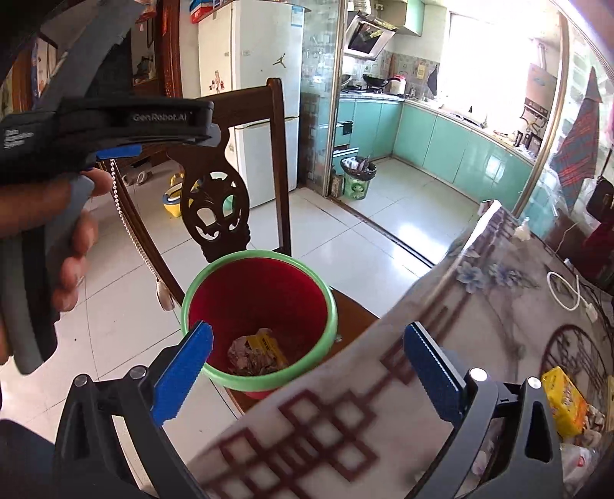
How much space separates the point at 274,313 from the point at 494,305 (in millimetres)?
446

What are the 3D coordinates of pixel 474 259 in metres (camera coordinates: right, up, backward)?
(0.284, -0.001, -0.329)

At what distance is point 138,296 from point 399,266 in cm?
155.1

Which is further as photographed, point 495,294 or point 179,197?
point 179,197

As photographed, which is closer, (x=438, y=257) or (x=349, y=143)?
(x=438, y=257)

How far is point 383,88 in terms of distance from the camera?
209.4 centimetres

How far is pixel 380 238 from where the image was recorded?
150.6cm

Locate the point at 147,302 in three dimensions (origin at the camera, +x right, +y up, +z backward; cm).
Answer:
(-89.0, -24.2, -107.5)

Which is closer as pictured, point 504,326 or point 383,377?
point 383,377

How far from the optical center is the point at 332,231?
1533 millimetres

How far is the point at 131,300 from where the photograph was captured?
1068 millimetres

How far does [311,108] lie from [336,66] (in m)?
0.411

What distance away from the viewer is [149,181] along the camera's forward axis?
2.027 m

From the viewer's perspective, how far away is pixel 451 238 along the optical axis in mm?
1558

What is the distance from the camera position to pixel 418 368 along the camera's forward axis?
3.44 inches

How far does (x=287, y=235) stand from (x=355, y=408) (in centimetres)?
53.3

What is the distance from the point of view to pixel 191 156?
15.69 inches
